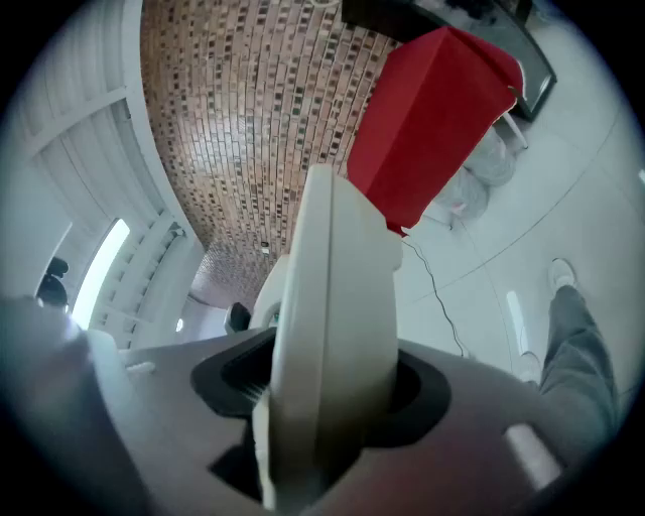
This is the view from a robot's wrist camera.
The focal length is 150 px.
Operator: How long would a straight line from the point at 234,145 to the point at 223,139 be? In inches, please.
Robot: Best guess: 4.0 inches.
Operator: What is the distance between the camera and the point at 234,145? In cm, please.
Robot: I'd say 90.7 centimeters.
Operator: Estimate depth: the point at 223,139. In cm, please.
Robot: 85.6 centimeters or so.
